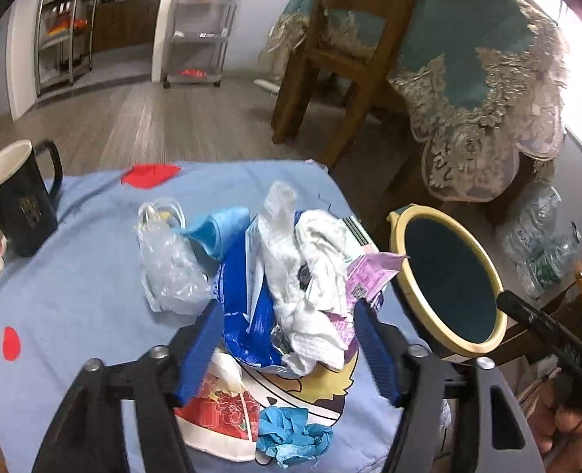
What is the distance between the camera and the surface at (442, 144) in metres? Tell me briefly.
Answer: It's 0.374 m away.
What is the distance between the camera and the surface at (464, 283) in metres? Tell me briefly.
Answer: It's 0.389 m away.
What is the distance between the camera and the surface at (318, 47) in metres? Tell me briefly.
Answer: It's 0.619 m away.
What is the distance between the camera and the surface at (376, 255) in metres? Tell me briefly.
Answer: It's 0.223 m away.
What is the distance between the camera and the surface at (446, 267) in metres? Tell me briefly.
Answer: It's 0.423 m away.
